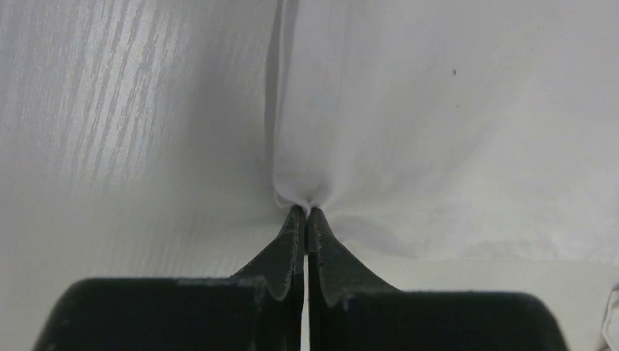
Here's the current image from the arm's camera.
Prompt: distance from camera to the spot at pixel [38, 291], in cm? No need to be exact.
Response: 13 centimeters

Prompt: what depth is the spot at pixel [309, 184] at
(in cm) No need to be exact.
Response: 14 centimeters

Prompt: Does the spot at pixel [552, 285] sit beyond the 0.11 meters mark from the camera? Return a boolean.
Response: true

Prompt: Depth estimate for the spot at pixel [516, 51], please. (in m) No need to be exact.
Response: 0.15 meters

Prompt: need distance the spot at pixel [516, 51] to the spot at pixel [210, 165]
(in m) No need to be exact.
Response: 0.14 meters

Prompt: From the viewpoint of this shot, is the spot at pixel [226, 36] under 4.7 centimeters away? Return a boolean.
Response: false

